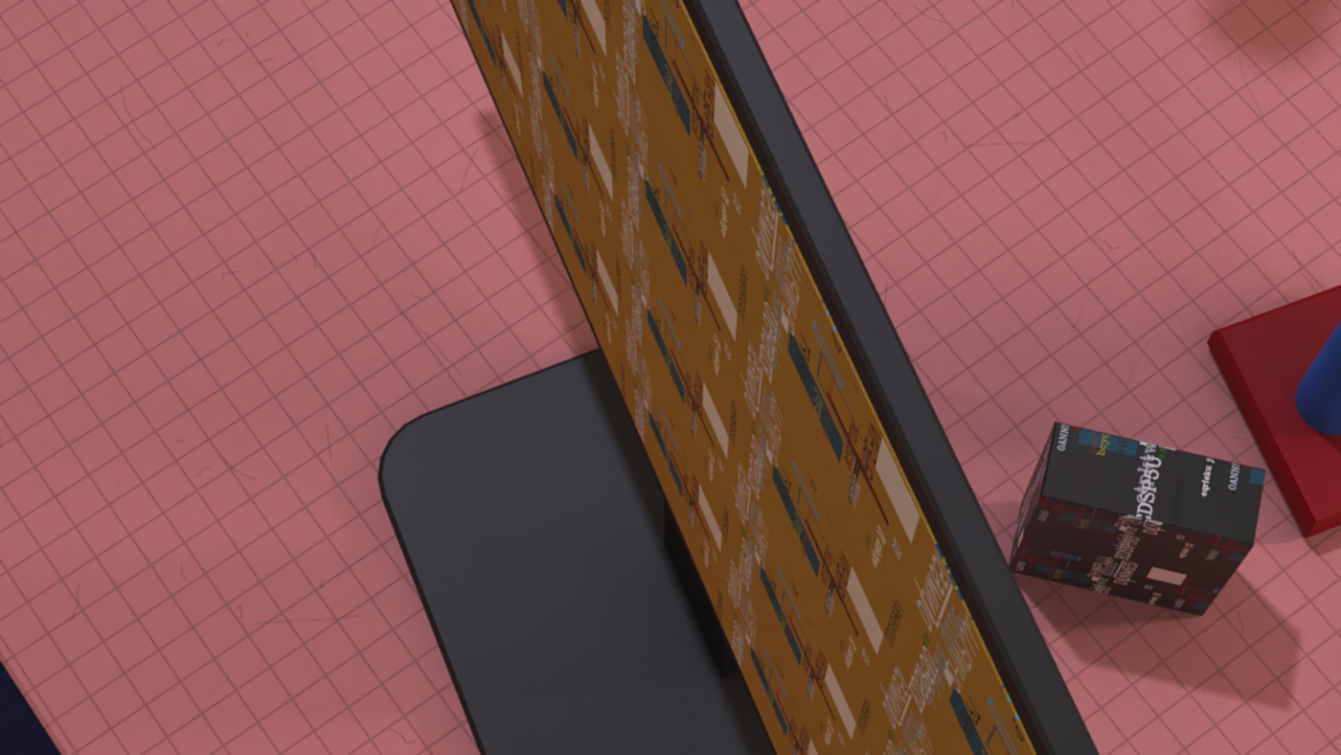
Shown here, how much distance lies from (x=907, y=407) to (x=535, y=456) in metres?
0.49

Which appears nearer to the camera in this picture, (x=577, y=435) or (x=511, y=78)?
(x=511, y=78)

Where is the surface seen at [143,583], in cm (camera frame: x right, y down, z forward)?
(-19.5, 7.7, 91.1)

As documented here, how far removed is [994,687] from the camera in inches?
16.96

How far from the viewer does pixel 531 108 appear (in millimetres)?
742

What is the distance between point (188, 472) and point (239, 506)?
0.080 ft

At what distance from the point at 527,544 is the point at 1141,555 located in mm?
222

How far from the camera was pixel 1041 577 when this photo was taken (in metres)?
0.91

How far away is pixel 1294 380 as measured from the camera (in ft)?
3.03

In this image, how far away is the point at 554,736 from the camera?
880 mm

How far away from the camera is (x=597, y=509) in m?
0.91

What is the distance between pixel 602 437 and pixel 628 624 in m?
0.07

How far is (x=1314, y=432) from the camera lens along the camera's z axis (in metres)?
0.92

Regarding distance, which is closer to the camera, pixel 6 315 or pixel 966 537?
pixel 966 537

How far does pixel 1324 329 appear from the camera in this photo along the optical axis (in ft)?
3.06

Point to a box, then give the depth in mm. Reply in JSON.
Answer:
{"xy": [1136, 519], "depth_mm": 831}

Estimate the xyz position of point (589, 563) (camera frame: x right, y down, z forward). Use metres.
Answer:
(-0.030, 0.069, 0.903)

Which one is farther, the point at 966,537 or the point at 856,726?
the point at 856,726
